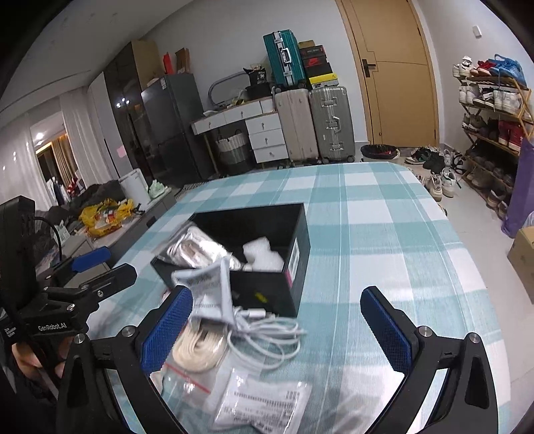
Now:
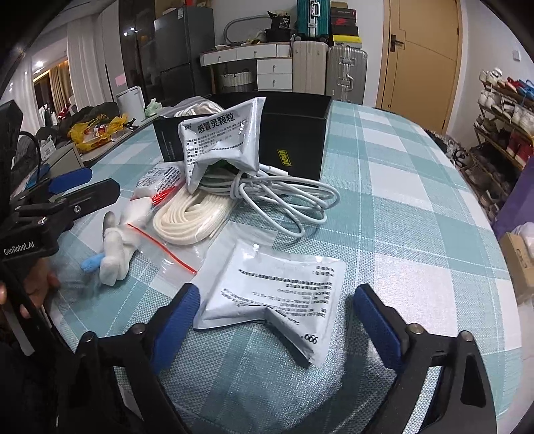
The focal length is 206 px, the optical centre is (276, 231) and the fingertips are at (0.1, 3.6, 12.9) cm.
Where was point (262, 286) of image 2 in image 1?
[250, 404]
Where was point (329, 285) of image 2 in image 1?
[294, 405]
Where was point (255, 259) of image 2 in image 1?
[245, 385]
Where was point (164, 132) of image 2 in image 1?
[162, 271]
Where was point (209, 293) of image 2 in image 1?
[216, 410]
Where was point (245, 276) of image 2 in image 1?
[238, 397]
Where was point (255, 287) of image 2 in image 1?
[246, 405]
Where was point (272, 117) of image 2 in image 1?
[241, 273]
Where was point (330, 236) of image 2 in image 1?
[306, 357]
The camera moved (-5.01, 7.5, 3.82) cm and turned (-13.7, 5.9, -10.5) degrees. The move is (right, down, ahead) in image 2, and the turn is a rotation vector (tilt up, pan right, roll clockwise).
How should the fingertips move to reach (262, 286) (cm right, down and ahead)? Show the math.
In image 1: (250, 404)
Lens distortion: too large to triangulate
Depth ~ 11.5 cm
Right of the camera = (x - centre x) * depth / focal length = (262 - 276) * 11.5 / 206 = -0.8 cm
Down from the camera = (y - centre y) * depth / focal length = (286 - 231) * 11.5 / 206 = 3.1 cm
Offset = (right, down, depth) - fingertips = (-0.8, 3.1, 11.5) - (0.1, 3.6, 12.9) = (-0.9, -0.5, -1.4) cm
Would the fingertips close on that exact spot? yes
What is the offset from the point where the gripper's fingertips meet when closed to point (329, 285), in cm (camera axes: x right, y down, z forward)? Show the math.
In image 1: (294, 405)
Lens distortion: large, but it mostly cancels out here
Corrected for the turn = (294, 405) rotated by (13.7, -5.9, 10.5) degrees = (248, 333)
Disparity in x = 248 - 329 = -81 px
Pixels from centre = 248 - 276 = -28 px
Depth = (focal length * move right - pixels from centre * move ahead) / disparity = (206 * (-5.01) - (-28) * 3.82) / (-81) = (-1032.06 - (-106.96)) / (-81) = -925.1 / (-81) = 11.4 cm
Right of the camera ~ 3.1 cm
Down from the camera ~ 3.2 cm
Offset = (right, down, depth) - fingertips = (3.1, 3.2, 11.4) - (0.1, 3.6, 12.9) = (3.0, -0.4, -1.5) cm
Would the fingertips close on that exact spot? maybe
